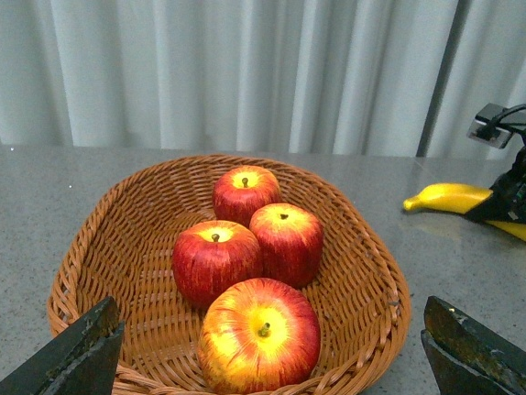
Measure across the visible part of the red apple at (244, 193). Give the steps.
Real span ≈ 7.1 cm
Endpoints: (216, 215), (271, 173)
Span in the image = √((271 - 216)² + (215 - 173)²) = 69 px
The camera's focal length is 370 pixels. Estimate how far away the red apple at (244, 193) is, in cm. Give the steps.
Distance = focal length × real span / span in the image = 370 × 7.1 / 69 = 38.1 cm
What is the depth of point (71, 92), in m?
0.629
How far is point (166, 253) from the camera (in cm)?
36.4
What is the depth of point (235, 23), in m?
0.592
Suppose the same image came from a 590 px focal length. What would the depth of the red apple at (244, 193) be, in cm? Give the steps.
Distance = focal length × real span / span in the image = 590 × 7.1 / 69 = 60.7 cm
